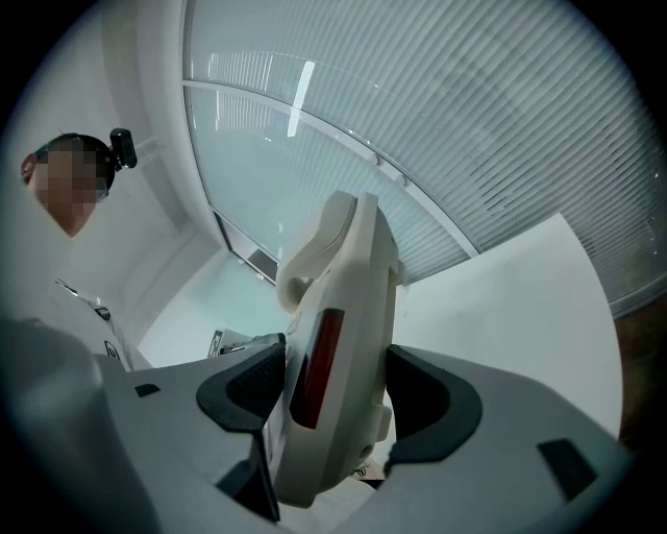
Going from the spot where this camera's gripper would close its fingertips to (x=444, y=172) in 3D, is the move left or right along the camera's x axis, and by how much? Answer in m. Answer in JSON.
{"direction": "right", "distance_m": 0.298}

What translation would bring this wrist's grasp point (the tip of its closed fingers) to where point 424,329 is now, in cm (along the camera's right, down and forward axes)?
(27.5, 13.8, 30.3)

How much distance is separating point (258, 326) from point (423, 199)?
2092 millimetres

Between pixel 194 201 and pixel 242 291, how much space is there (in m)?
1.244

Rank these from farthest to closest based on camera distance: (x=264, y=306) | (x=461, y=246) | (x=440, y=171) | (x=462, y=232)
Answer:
1. (x=264, y=306)
2. (x=461, y=246)
3. (x=462, y=232)
4. (x=440, y=171)

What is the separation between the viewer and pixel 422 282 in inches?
22.06

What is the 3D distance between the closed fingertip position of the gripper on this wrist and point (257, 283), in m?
2.146

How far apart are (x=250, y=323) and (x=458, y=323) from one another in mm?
2088

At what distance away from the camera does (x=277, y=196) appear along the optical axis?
0.723 metres

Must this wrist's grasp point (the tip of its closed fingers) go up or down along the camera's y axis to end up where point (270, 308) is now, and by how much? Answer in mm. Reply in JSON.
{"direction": "down", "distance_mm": 513}

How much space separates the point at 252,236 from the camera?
1.187 m

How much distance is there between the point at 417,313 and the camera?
1.578 feet

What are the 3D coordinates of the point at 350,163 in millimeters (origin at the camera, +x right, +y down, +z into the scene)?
(54, -326, 453)

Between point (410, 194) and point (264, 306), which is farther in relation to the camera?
point (264, 306)

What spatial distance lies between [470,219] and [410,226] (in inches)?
7.73

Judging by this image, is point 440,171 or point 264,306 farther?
point 264,306

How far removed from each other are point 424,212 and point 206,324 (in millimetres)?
2395

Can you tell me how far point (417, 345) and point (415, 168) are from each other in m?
0.497

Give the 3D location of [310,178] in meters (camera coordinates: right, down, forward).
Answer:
(-0.094, -0.336, 0.569)

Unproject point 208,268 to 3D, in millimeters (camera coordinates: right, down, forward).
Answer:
(-1723, 54, 1840)

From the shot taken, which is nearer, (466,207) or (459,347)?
(459,347)

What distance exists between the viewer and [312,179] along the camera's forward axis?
56.9 centimetres

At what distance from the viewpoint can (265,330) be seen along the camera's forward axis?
181.3 cm

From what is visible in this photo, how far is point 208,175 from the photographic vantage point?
0.889 meters

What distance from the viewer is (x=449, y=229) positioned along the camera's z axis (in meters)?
0.402

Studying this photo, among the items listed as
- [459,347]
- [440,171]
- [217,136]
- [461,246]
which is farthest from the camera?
[217,136]

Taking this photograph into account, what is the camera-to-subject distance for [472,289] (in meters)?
0.334
